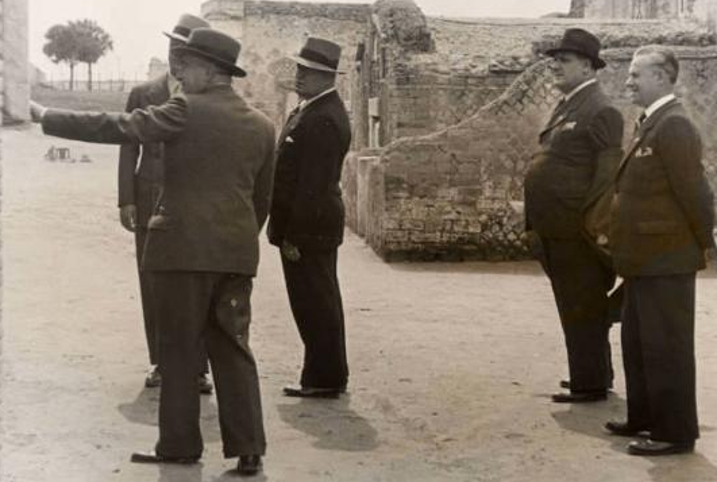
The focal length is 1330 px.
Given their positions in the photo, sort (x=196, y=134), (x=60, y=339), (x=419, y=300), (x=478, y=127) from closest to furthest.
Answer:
(x=196, y=134) < (x=60, y=339) < (x=419, y=300) < (x=478, y=127)

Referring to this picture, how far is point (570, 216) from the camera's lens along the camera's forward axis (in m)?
7.22

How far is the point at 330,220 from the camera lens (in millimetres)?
7402

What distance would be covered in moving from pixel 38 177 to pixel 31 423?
15.7 metres

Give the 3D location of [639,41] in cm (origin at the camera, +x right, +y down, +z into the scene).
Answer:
(348, -247, 1651)

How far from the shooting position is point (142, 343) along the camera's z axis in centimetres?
890

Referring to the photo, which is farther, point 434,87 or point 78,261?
point 434,87

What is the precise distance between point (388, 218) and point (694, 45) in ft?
17.9

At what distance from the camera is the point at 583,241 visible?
286 inches

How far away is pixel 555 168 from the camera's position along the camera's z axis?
723 cm

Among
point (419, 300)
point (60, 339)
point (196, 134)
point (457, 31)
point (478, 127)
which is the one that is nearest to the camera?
point (196, 134)

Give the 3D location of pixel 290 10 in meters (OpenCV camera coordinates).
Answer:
(-1.63, -5.56, 32.13)

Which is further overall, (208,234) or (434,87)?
(434,87)

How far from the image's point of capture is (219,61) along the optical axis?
5.69 metres

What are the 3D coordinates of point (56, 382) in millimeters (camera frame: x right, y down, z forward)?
(-1690, 792, 7456)

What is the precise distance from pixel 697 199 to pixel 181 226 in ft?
7.68

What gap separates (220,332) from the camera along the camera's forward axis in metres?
5.75

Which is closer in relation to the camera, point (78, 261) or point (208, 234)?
point (208, 234)

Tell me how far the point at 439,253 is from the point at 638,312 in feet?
25.0

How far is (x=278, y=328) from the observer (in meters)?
9.84

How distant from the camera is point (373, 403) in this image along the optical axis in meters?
7.31

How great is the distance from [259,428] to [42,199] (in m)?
13.1

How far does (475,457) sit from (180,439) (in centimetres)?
138
